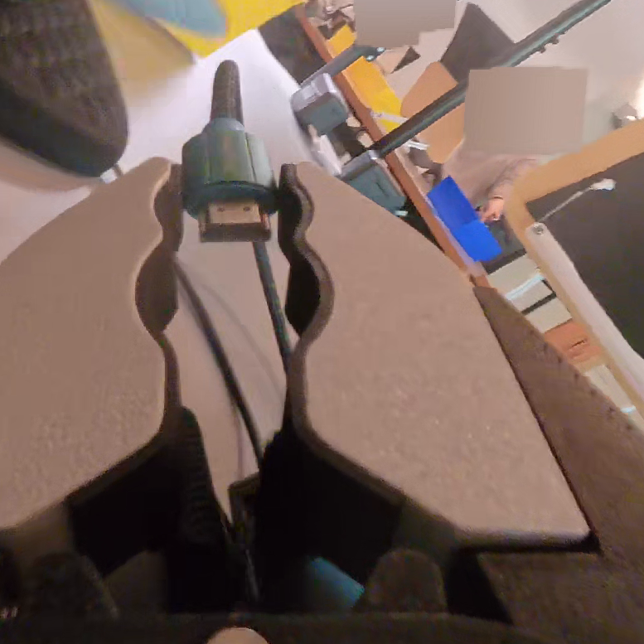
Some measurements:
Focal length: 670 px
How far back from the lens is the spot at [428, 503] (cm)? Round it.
Maybe 7 centimeters.
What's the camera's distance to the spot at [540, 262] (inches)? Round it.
Roughly 27 inches.
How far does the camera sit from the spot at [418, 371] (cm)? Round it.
The spot at [418, 371] sits about 8 centimeters away.
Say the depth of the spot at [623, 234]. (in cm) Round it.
Somewhere near 67 centimeters.
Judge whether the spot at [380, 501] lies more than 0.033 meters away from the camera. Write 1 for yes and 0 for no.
1
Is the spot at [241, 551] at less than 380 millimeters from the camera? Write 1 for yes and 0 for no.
1
